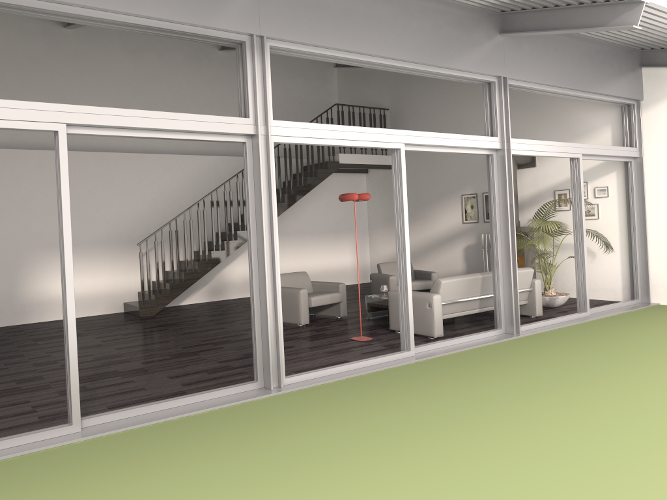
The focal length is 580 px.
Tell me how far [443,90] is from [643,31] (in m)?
5.02

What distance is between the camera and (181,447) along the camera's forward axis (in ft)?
12.3

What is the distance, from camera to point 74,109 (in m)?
4.14

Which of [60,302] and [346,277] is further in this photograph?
[346,277]

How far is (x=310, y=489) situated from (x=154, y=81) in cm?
1094

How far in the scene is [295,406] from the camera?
4516 millimetres

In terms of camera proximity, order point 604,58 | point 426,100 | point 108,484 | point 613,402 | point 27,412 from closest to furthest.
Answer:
point 108,484, point 613,402, point 27,412, point 604,58, point 426,100

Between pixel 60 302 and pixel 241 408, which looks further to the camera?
pixel 60 302

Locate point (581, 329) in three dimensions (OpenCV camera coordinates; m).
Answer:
(3.02, 1.24, 7.04)

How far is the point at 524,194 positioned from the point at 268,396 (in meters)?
7.24

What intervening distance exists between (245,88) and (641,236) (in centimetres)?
669

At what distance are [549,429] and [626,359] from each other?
220 cm

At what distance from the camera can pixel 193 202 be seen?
11690mm

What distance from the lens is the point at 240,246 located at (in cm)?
1117

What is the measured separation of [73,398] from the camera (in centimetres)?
409

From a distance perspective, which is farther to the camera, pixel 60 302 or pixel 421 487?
pixel 60 302

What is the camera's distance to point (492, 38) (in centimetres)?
673

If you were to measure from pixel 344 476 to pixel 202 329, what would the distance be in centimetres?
553

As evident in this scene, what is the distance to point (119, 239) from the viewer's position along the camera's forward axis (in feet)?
35.5

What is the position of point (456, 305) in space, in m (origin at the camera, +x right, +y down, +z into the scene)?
(1.53, 0.96, 7.17)

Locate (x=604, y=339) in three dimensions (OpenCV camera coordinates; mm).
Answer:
(2997, 1239, 6392)

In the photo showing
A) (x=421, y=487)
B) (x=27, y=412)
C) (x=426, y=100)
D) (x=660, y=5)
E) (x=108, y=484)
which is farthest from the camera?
(x=426, y=100)

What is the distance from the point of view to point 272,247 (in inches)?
198
